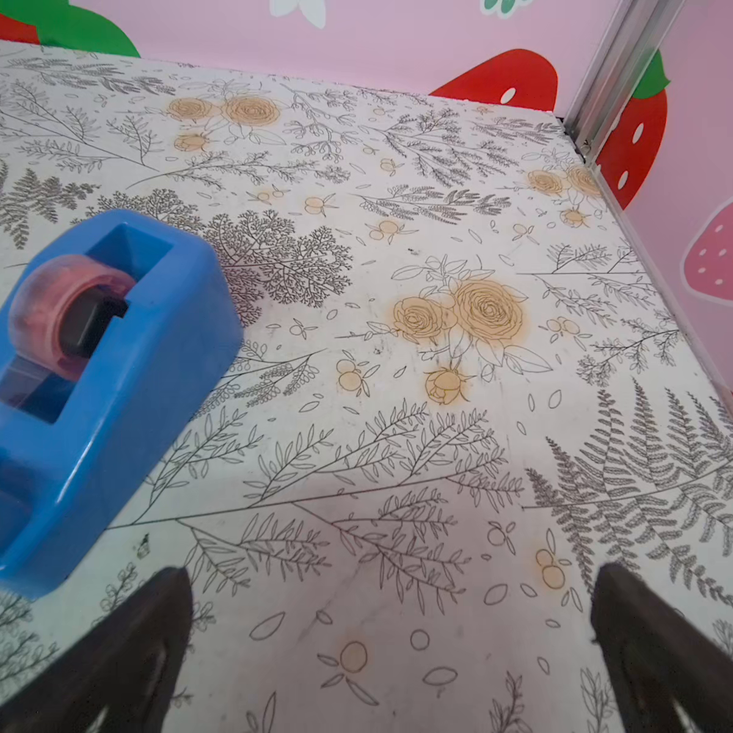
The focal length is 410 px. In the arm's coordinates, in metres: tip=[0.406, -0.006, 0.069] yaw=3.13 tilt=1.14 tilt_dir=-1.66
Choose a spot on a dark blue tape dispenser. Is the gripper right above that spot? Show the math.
Dark blue tape dispenser: pixel (103, 355)
Where the gripper would land: (362, 629)
Gap right in the image ≈ -0.090 m
Gap up in the image ≈ 0.061 m
Image right, in the arm's axes = (cos(yaw), sin(yaw)) = (cos(3.13), sin(3.13)) = (-1.000, 0.012)
Image up, in the arm's axes = (-sin(yaw), cos(yaw)) = (-0.012, -1.000)
Move = gap right × image right + gap up × image up = -0.090 × (-1.000, 0.012) + 0.061 × (-0.012, -1.000) = (0.089, -0.062) m
Target = tip + move = (0.406, -0.006) + (0.089, -0.062) = (0.495, -0.068) m
Distance to move = √(0.089² + (-0.062)²) = 0.108 m
Lined up (within 0.02 m)? 0.108 ≥ 0.02, so no
